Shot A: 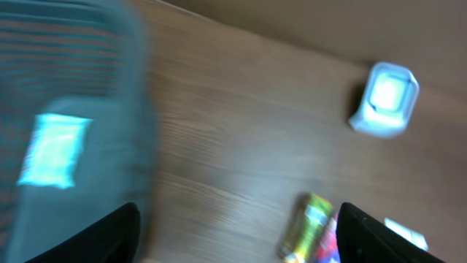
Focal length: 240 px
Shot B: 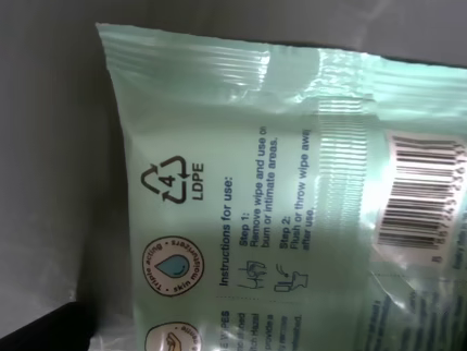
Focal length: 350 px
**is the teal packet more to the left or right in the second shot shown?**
right

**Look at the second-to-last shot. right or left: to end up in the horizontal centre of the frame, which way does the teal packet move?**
right

